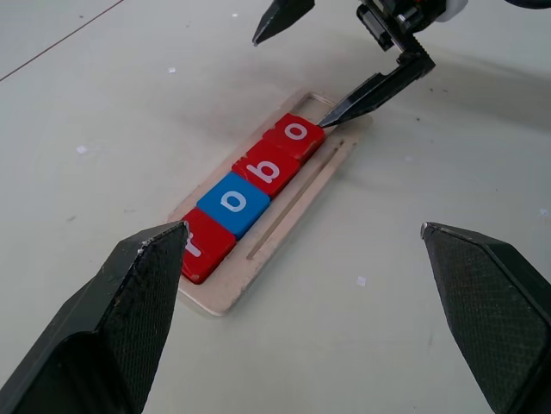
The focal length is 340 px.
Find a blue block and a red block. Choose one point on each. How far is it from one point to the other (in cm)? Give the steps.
Blue block: at (234, 202), depth: about 19.8 cm
Red block: at (267, 167), depth: about 21.1 cm
Offset across the image: about 2.8 cm
Depth offset = 21.1 - 19.8 = 1.3 cm
Total distance = sqrt(offset across the image^2 + depth offset^2) = sqrt(2.8^2 + 1.3^2) = 3.1 cm
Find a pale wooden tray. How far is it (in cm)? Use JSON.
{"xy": [225, 286], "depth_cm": 17.6}
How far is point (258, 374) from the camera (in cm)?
15.6
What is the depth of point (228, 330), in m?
0.17
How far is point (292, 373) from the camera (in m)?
0.16
